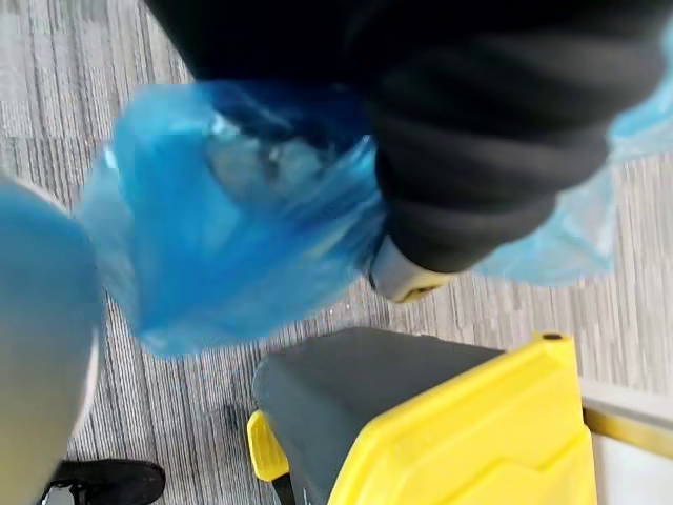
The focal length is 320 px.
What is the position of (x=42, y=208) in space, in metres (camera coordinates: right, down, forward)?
(-0.135, -0.023, 0.141)

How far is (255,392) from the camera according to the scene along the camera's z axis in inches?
22.12

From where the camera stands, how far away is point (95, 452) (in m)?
0.468

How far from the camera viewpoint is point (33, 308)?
0.131 metres

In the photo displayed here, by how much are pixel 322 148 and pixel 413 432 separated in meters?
0.202

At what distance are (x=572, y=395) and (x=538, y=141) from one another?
0.351 meters

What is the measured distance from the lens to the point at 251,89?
0.294 feet

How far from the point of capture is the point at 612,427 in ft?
1.190

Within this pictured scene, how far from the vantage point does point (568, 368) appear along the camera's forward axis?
309 millimetres

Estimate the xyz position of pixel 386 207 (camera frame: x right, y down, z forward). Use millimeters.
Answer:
(12, -16, 93)

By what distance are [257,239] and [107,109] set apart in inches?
21.43

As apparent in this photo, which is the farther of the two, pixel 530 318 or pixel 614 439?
pixel 530 318

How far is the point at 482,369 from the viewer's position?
0.277m

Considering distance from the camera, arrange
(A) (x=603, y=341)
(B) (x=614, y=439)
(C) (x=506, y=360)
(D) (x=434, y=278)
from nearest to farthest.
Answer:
(D) (x=434, y=278)
(C) (x=506, y=360)
(B) (x=614, y=439)
(A) (x=603, y=341)

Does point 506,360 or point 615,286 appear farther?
point 615,286

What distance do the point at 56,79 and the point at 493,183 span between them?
649mm

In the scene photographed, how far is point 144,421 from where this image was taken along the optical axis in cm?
49.9

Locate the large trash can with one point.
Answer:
(337,389)
